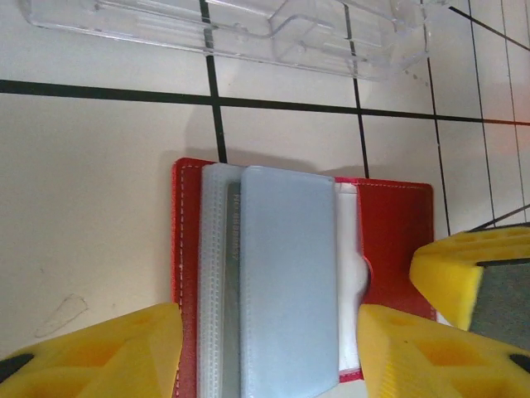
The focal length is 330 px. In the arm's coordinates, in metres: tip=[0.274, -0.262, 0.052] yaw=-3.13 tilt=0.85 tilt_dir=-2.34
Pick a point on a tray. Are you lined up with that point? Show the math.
Tray: at (248, 25)
Spot straight below the gripper: (211, 302)
Error right in the image ≈ 0.020 m
Error up in the image ≈ 0.120 m
Image right, in the arm's axes = (cos(yaw), sin(yaw)) = (cos(-3.13), sin(-3.13)) = (-1.000, -0.012)
Image up, in the arm's axes = (-sin(yaw), cos(yaw)) = (0.012, -1.000)
Move = error right × image right + error up × image up = 0.020 × (-1.000, -0.012) + 0.120 × (0.012, -1.000) = (-0.019, -0.120) m
Target = tip + move = (0.274, -0.262) + (-0.019, -0.120) = (0.255, -0.382) m
Distance to move = √((-0.019)² + (-0.120)²) = 0.121 m
Lined up (within 0.02 m)? 0.121 ≥ 0.02, so no
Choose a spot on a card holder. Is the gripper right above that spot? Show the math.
Card holder: at (389, 240)
Spot straight below the gripper: (211, 302)
Error right in the image ≈ 0.106 m
Error up in the image ≈ 0.021 m
Image right, in the arm's axes = (cos(yaw), sin(yaw)) = (cos(-3.13), sin(-3.13)) = (-1.000, -0.012)
Image up, in the arm's axes = (-sin(yaw), cos(yaw)) = (0.012, -1.000)
Move = error right × image right + error up × image up = 0.106 × (-1.000, -0.012) + 0.021 × (0.012, -1.000) = (-0.106, -0.022) m
Target = tip + move = (0.274, -0.262) + (-0.106, -0.022) = (0.168, -0.284) m
Distance to move = √((-0.106)² + (-0.022)²) = 0.108 m
Lined up (within 0.02 m)? 0.108 ≥ 0.02, so no
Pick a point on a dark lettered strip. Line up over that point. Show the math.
Dark lettered strip: at (233, 249)
Spot straight below the gripper: (211, 302)
Error right in the image ≈ 0.008 m
Error up in the image ≈ 0.019 m
Image right, in the arm's axes = (cos(yaw), sin(yaw)) = (cos(-3.13), sin(-3.13)) = (-1.000, -0.012)
Image up, in the arm's axes = (-sin(yaw), cos(yaw)) = (0.012, -1.000)
Move = error right × image right + error up × image up = 0.008 × (-1.000, -0.012) + 0.019 × (0.012, -1.000) = (-0.008, -0.019) m
Target = tip + move = (0.274, -0.262) + (-0.008, -0.019) = (0.266, -0.281) m
Distance to move = √((-0.008)² + (-0.019)²) = 0.021 m
Lined up before the move (within 0.02 m)? 0.021 ≥ 0.02, so no
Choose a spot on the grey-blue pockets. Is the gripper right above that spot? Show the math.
Grey-blue pockets: at (286, 282)
Spot straight below the gripper: (211, 302)
Error right in the image ≈ 0.033 m
Error up in the image ≈ 0.005 m
Image right, in the arm's axes = (cos(yaw), sin(yaw)) = (cos(-3.13), sin(-3.13)) = (-1.000, -0.012)
Image up, in the arm's axes = (-sin(yaw), cos(yaw)) = (0.012, -1.000)
Move = error right × image right + error up × image up = 0.033 × (-1.000, -0.012) + 0.005 × (0.012, -1.000) = (-0.033, -0.005) m
Target = tip + move = (0.274, -0.262) + (-0.033, -0.005) = (0.241, -0.267) m
Distance to move = √((-0.033)² + (-0.005)²) = 0.033 m
Lined up (within 0.02 m)? 0.033 ≥ 0.02, so no
